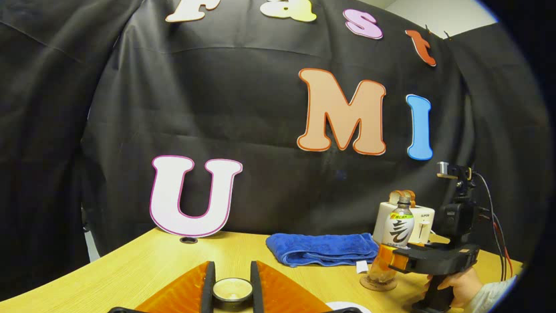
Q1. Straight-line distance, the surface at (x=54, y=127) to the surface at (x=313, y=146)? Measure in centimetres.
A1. approximately 92.4 cm

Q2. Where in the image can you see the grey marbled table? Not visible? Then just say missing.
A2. missing

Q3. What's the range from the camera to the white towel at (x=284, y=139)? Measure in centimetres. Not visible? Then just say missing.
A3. missing

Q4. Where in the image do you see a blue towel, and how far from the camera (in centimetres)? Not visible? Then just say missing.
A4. (x=321, y=249), 52.4 cm

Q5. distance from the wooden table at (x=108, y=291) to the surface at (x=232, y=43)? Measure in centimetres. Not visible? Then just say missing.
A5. approximately 90.8 cm

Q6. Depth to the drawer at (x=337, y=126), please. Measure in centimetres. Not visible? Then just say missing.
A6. missing

